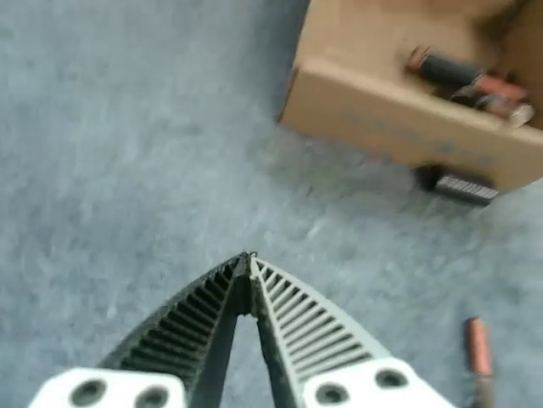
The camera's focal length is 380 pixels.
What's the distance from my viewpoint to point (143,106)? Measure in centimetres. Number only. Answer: 22.2
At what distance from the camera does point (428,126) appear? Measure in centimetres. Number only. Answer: 19.7
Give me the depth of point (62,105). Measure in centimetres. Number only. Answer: 21.4
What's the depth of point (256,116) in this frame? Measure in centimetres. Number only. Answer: 23.1
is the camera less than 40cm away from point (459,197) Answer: Yes
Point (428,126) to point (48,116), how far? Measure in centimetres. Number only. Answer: 20.3
